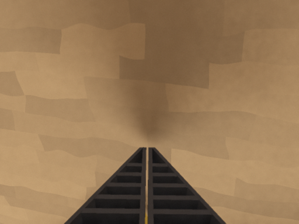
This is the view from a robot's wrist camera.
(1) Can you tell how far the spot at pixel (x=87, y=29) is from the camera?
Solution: 10.1 cm.
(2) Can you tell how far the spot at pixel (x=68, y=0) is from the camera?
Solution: 9.8 cm.
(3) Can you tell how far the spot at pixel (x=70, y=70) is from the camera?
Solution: 11.2 cm.
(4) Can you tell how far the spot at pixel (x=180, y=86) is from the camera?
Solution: 10.3 cm.
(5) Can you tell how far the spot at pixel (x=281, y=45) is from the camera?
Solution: 8.8 cm.
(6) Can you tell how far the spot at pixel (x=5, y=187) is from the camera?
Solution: 16.5 cm.
